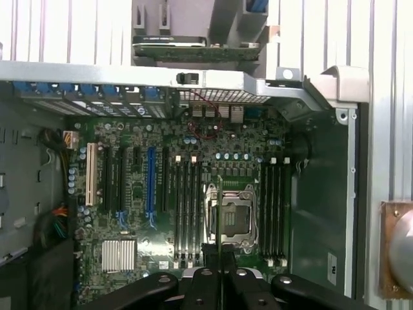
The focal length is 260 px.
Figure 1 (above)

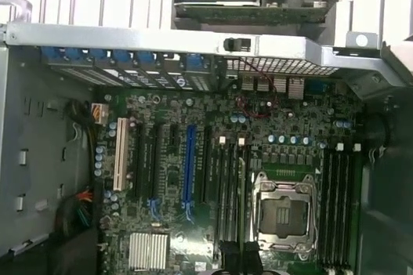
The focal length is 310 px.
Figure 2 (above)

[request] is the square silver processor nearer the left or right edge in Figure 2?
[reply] Right.
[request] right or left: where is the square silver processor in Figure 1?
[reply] Left.
